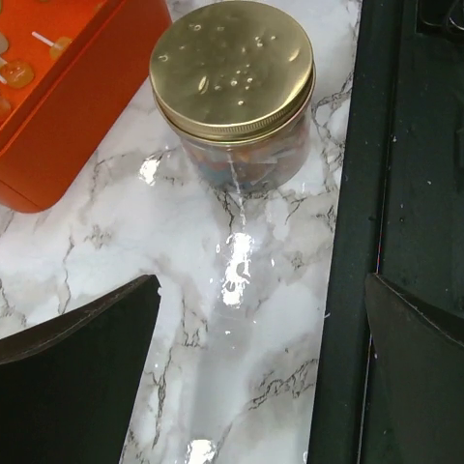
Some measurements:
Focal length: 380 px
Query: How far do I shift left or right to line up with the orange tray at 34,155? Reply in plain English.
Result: The sideways correction needed to align the end effector with the orange tray at 34,155 is 12.9 centimetres left.
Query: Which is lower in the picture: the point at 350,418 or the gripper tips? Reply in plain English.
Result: In the picture, the point at 350,418 appears lower than the gripper tips.
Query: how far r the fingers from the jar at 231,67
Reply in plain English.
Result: The gap between the jaw tips and the jar at 231,67 is about 11.0 centimetres.
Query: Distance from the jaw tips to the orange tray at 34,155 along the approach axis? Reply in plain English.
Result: The axial distance from the jaws to the orange tray at 34,155 is 9.0 centimetres.
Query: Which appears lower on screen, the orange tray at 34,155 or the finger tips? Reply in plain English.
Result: The finger tips are lower in the picture.
